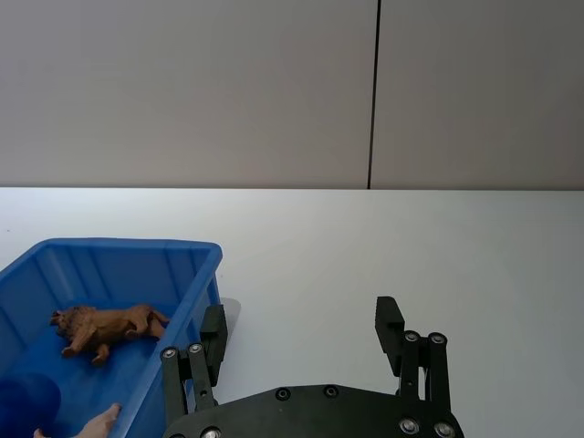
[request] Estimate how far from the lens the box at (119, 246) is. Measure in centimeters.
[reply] 32.5 centimeters
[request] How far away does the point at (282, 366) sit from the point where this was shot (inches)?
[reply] 11.7 inches
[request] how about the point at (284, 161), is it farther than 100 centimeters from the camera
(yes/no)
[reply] No
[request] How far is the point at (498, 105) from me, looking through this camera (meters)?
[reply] 0.469 meters
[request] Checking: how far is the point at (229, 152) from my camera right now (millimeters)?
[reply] 558 millimeters
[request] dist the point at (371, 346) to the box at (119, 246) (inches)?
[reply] 9.5 inches
